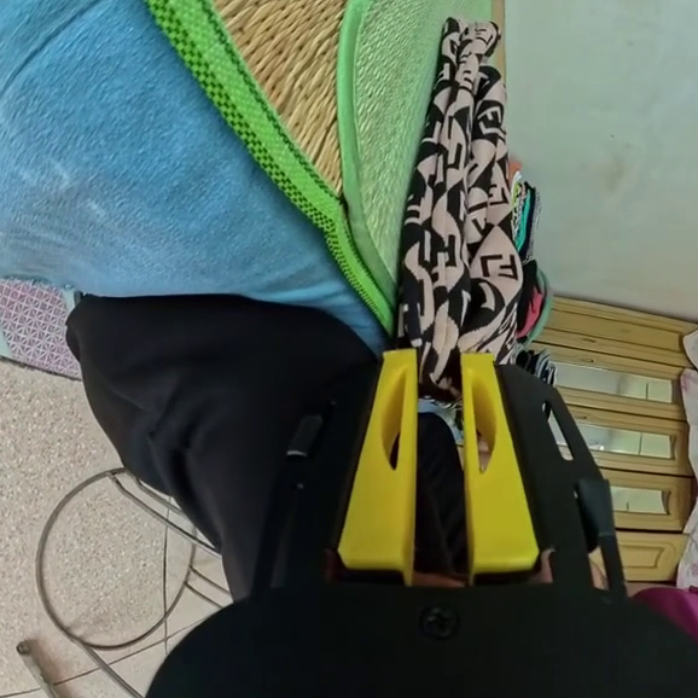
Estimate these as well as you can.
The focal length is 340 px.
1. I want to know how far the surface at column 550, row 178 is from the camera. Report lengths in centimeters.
134.5
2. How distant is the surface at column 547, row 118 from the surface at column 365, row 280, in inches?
57.8
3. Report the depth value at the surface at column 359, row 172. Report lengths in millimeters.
164
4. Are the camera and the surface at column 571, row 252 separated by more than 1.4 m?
yes
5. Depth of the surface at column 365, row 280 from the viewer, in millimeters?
209
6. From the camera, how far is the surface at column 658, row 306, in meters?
1.838
